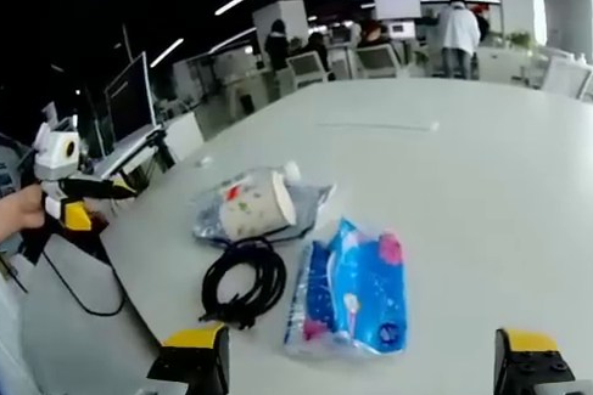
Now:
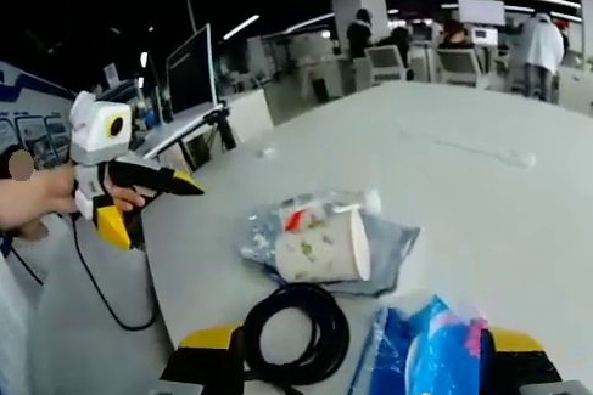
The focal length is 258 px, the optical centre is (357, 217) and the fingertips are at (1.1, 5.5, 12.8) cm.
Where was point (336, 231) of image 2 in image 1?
[263, 188]
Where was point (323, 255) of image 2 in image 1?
[255, 207]
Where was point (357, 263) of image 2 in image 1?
[282, 210]
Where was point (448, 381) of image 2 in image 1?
[371, 285]
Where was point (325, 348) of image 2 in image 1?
[268, 282]
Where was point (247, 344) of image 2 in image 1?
[206, 295]
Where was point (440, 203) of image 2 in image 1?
[351, 167]
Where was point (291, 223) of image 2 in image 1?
[230, 194]
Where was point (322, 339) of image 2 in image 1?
[264, 276]
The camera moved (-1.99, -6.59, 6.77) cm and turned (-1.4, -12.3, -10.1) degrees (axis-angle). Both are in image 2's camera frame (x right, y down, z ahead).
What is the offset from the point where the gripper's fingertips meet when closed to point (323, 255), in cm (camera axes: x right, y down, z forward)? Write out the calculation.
Match in image 1: (255, 207)
Lens distortion: small
Corrected for the turn = (255, 207) rotated by (1.4, 12.3, 10.1) degrees = (318, 189)
Parallax in y = 189 - 255 = -66 px
Pixels from centre = 189 - 217 = -28 px
Depth = (focal length * move down - pixels from centre * move ahead) / parallax = (258 * (-6.59) - (-28) * 6.77) / (-66) = (-1700.22 - (-189.56)) / (-66) = -1510.66 / (-66) = 22.9 cm
Right of the camera = (x - centre x) * depth / focal length = (323 - 357) * 22.9 / 258 = -3.0 cm
Down from the camera = (y - centre y) * depth / focal length = (255 - 217) * 22.9 / 258 = 3.4 cm
From the fingertips = (right, down, depth) - fingertips = (-3.0, 3.4, 22.9) - (1.1, 5.5, 12.8) = (-4.1, -2.1, 10.1) cm
Between the fingers? no
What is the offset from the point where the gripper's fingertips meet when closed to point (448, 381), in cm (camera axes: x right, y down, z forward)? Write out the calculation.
Match in image 1: (371, 285)
Lens distortion: too large to triangulate
Estimated depth: about 16.1 cm
Right of the camera: about 7.1 cm
Down from the camera: about 12.6 cm
From the fingertips = (right, down, depth) - fingertips = (7.1, 12.6, 16.1) - (1.1, 5.5, 12.8) = (6.0, 7.1, 3.3) cm
Between the fingers? no
